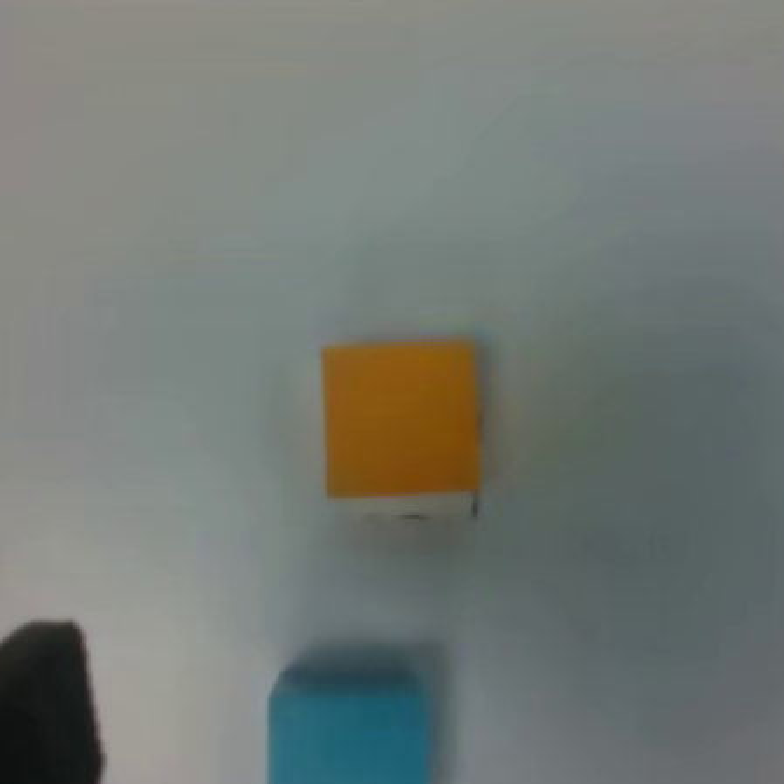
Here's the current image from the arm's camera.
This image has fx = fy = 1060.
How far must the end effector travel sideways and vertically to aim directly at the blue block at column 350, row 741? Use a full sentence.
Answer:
For the TCP to aim directly at the blue block at column 350, row 741, the required in-plane correction is 0.7 inches left and 4.3 inches down.
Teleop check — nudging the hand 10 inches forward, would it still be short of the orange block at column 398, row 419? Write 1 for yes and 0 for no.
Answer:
0
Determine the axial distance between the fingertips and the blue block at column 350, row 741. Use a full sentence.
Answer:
In the gripper's forward direction, the gap from the tips to the blue block at column 350, row 741 measures 4.5 inches.
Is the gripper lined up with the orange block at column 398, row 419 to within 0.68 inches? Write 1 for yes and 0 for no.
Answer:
0
